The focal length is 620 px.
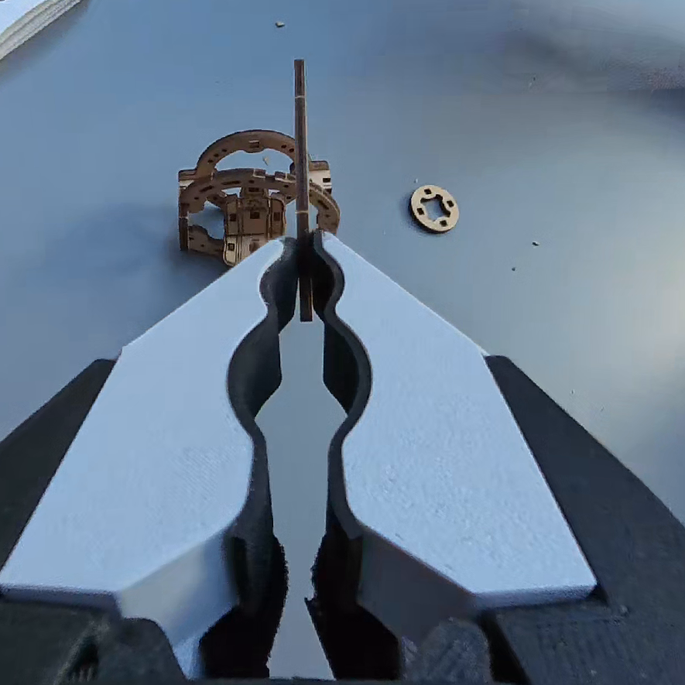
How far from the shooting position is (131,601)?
65 millimetres

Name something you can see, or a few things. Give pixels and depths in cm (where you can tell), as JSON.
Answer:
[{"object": "small wooden ring", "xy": [434, 208]}, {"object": "grey table", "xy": [572, 319], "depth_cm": 27.0}, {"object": "small wooden sub-assembly", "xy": [250, 206], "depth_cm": 20.3}]

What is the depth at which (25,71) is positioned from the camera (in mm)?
219

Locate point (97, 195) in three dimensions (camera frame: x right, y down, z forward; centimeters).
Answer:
(-8.9, -5.5, 21.4)

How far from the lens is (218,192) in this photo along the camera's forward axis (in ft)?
0.627

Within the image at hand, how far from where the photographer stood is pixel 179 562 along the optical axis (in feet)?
0.224

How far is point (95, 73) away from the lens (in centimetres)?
22.9

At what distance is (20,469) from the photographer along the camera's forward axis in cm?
7.7

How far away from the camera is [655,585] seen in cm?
6.9

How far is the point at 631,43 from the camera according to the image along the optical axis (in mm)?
347
